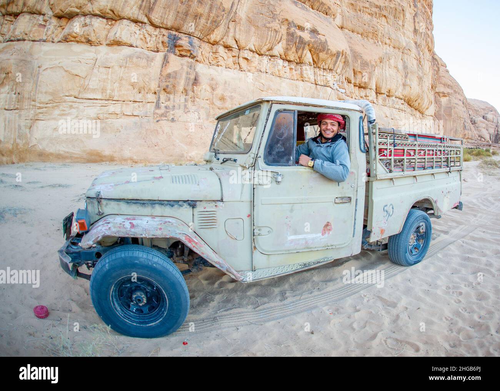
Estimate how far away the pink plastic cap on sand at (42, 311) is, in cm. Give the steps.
Edge pixels: (33, 311), (49, 311)
Physical span ≈ 14.9 cm
Span in the image = 49 - 33 = 16 px
Focal length ≈ 290 px
Distance = focal length · physical span / span in the image = 290 · 14.9 / 16 = 270.1 cm
